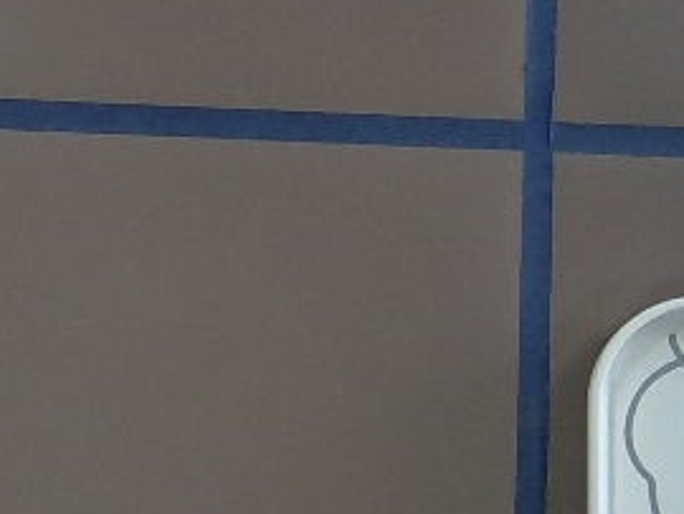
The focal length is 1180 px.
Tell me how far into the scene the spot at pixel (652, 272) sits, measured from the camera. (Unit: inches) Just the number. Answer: 15.2
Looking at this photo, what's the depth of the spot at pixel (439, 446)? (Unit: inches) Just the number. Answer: 14.8
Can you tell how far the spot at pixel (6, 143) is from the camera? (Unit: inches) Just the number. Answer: 14.5
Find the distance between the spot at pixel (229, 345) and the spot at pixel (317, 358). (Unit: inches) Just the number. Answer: 1.1
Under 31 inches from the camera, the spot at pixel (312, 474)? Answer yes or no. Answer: Yes
